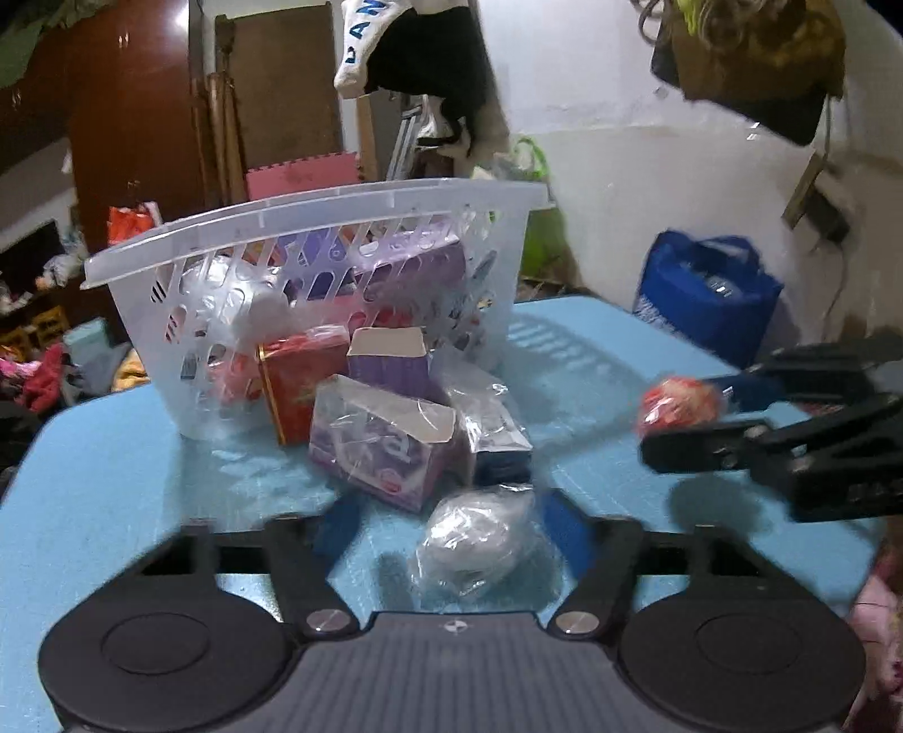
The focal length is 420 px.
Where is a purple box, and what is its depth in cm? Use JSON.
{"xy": [384, 441], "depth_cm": 17.4}
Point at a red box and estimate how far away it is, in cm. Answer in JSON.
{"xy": [299, 362], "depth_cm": 20.7}
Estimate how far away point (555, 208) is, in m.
1.033
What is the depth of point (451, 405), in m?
0.200
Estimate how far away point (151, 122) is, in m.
1.418
